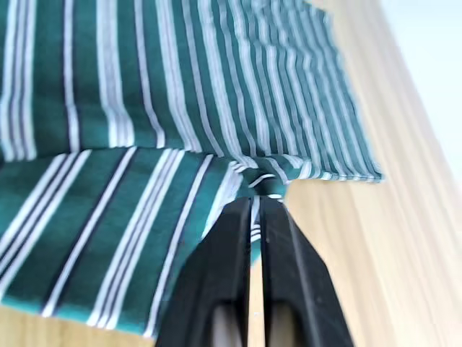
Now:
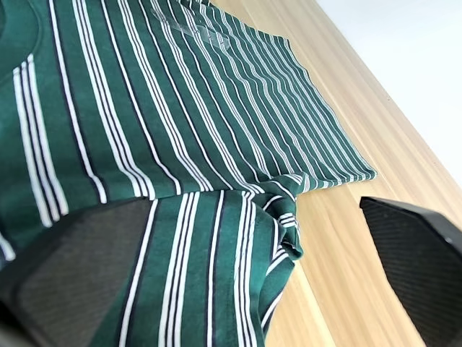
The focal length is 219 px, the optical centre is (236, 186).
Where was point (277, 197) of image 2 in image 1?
[269, 176]
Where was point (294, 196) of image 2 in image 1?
[288, 179]
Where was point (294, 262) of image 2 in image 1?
hidden
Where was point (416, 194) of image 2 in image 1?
[420, 209]
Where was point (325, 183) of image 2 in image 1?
[327, 175]
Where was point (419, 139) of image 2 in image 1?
[440, 155]
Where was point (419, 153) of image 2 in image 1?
[437, 170]
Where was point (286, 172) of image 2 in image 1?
[287, 153]
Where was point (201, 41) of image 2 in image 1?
out of view
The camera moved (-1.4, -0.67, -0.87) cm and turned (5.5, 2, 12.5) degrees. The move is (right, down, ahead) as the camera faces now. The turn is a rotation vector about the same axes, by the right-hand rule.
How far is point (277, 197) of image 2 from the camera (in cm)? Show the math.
In image 1: (269, 176)
Lens distortion: small
With the camera's turn undone = (269, 176) rotated by (-5.5, -2, -12.5) degrees = (261, 191)
Disparity in x = 261 − 277 = -16 px
Pixels from centre = 261 − 236 = 25 px
Depth = (focal length × move right − pixels from centre × move ahead) / disparity = (219 × (-1.4) − 25 × (-0.87)) / (-16) = (-306.6 − (-21.75)) / (-16) = -284.85 / (-16) = 17.8 cm
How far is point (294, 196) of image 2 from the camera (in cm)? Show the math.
In image 1: (288, 179)
Lens distortion: small
With the camera's turn undone = (288, 179) rotated by (-5.5, -2, -12.5) degrees = (280, 190)
Disparity in x = 280 − 294 = -14 px
Pixels from centre = 280 − 236 = 44 px
Depth = (focal length × move right − pixels from centre × move ahead) / disparity = (219 × (-1.4) − 44 × (-0.87)) / (-14) = (-306.6 − (-38.28)) / (-14) = -268.32 / (-14) = 19.2 cm
